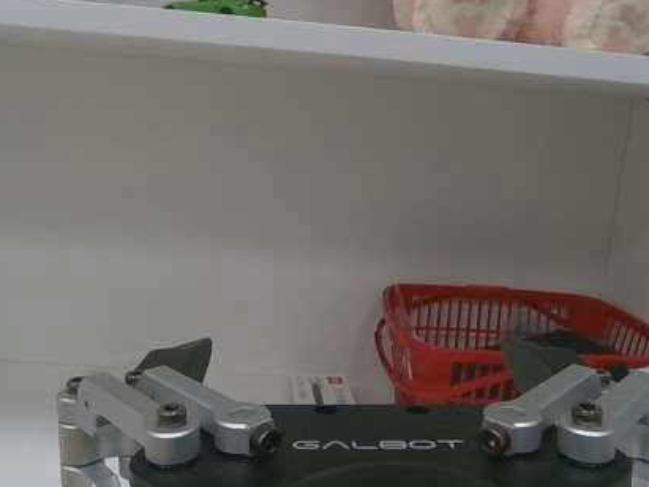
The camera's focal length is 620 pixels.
Operator: Under 1 metre from the camera, the spot at pixel column 577, row 149? Reply YES or NO.
Robot: YES
Operator: i need the depth for the spot at pixel column 251, row 245
Robot: 0.649 metres
Operator: Tell me the distance from the camera to the spot at pixel column 111, row 168.
Robot: 0.621 metres
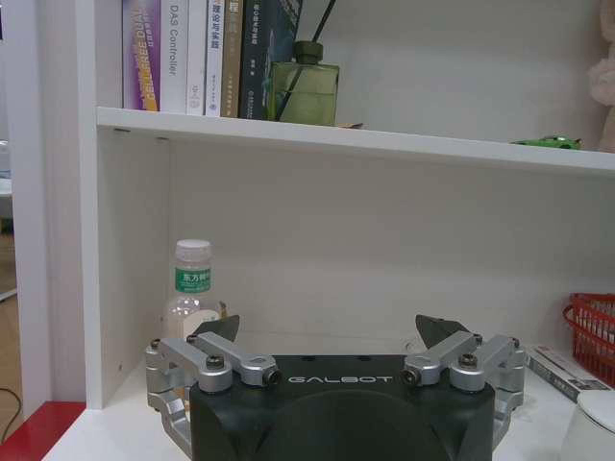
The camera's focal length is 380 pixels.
Operator: Under 0.46 metres from the camera, the spot at pixel column 581, row 201? Reply YES or NO.
Robot: NO
Operator: i need the depth for the spot at pixel column 156, row 293
Robot: 0.610 metres
Operator: Tell me the distance from the camera to the spot at pixel column 45, row 190.
Robot: 0.634 metres
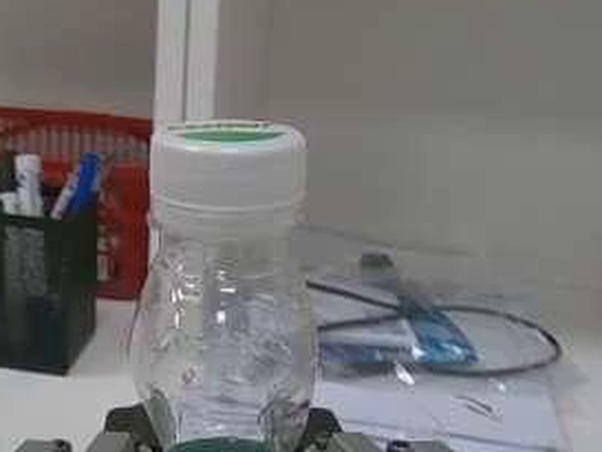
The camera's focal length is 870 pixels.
Operator: Under 1.4 metres from the camera, the spot at pixel column 117, row 47? Reply YES or NO.
Robot: YES
Operator: i need the depth for the spot at pixel column 543, row 274
Robot: 0.809 metres
Operator: Tell me the distance from the camera to the spot at pixel column 49, row 234.
Robot: 0.526 metres
